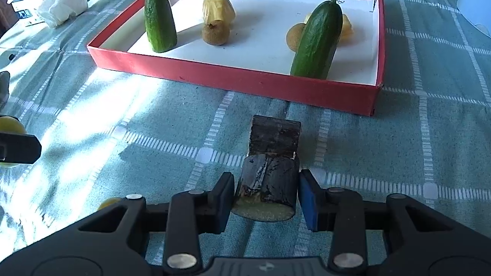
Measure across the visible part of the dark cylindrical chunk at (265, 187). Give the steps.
Real span ≈ 3.3 cm
Endpoints: (262, 221), (270, 154)
Apparent span = √((270 − 262)² + (221 − 154)²) = 67 px
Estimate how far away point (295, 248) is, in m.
0.17
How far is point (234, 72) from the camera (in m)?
0.24
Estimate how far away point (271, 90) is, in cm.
24.3
